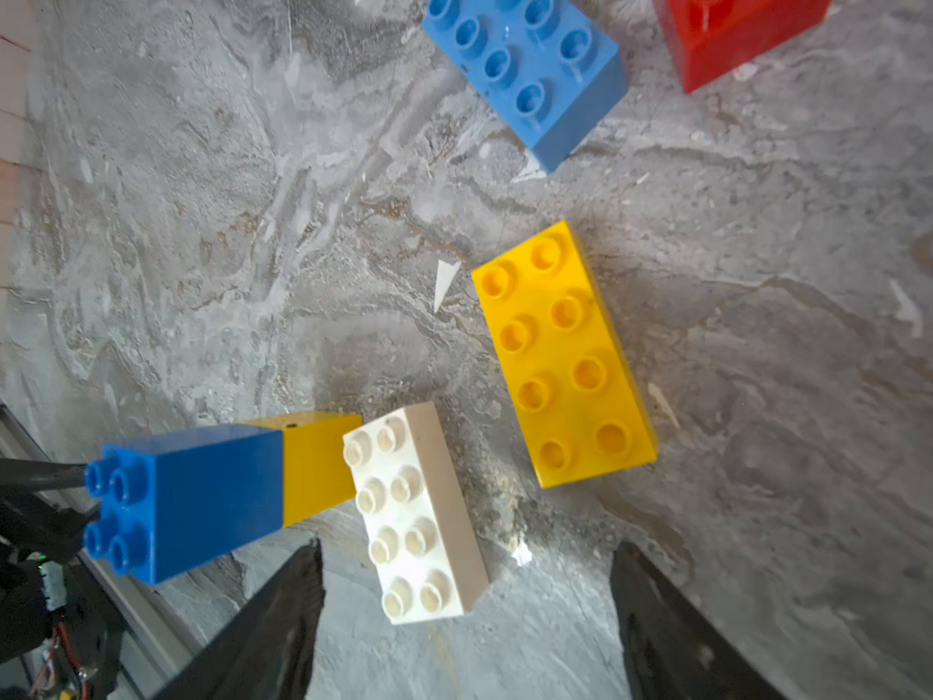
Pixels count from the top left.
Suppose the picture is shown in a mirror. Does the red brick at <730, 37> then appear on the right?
no

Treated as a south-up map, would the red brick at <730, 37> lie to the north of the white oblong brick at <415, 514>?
no

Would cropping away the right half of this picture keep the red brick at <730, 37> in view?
no

